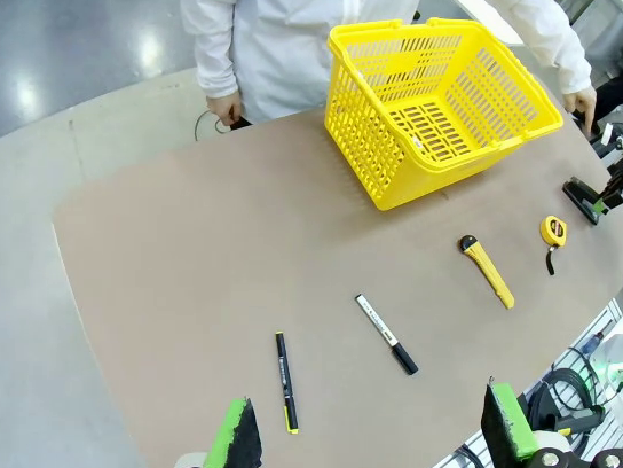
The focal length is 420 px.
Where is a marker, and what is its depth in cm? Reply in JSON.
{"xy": [397, 349], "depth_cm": 57.5}
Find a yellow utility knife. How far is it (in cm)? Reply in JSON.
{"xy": [471, 247], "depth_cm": 66.8}
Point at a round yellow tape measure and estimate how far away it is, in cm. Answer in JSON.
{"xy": [552, 226], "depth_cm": 74.6}
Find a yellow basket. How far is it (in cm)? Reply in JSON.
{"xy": [433, 100], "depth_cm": 77.6}
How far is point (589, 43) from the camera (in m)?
2.715
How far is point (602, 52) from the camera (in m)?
2.663
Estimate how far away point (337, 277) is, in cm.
59.5
